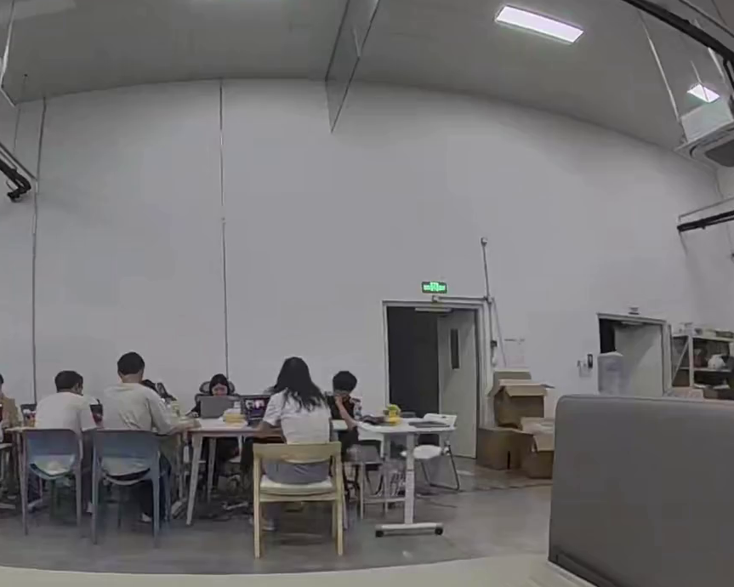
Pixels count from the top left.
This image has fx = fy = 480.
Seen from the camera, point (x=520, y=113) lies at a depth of 7997 mm.
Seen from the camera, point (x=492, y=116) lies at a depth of 7795 mm.
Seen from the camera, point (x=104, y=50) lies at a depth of 5426 mm.
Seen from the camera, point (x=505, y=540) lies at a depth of 3019 mm.
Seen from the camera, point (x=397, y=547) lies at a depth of 2900 mm.
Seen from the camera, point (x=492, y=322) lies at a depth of 7048 mm.
